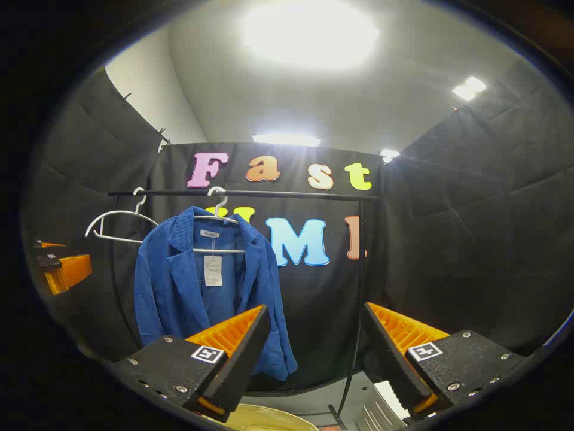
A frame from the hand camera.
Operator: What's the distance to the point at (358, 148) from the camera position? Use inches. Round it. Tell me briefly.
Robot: From where the picture was taken, the point at (358, 148) is about 118 inches away.
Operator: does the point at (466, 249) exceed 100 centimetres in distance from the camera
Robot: No.
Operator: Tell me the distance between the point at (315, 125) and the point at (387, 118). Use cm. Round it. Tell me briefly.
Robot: The 3D distance between the point at (315, 125) and the point at (387, 118) comes to 108 centimetres.
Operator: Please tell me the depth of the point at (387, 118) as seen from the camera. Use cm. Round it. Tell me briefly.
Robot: The depth of the point at (387, 118) is 217 centimetres.
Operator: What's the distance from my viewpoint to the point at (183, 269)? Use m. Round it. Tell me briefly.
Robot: The camera is separated from the point at (183, 269) by 0.37 metres.
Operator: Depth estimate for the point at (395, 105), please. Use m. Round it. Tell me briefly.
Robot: The range from the camera to the point at (395, 105) is 1.87 metres.
